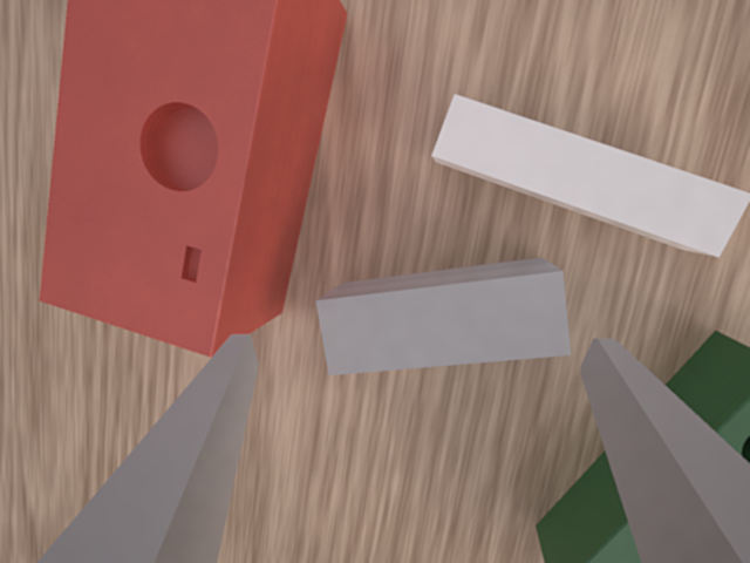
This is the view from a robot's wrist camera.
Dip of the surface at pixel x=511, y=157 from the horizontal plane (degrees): 0°
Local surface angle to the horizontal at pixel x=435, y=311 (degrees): 0°
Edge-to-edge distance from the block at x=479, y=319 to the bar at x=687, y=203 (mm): 19 mm
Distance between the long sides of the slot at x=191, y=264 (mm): 5 mm
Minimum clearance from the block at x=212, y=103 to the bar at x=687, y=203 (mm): 45 mm
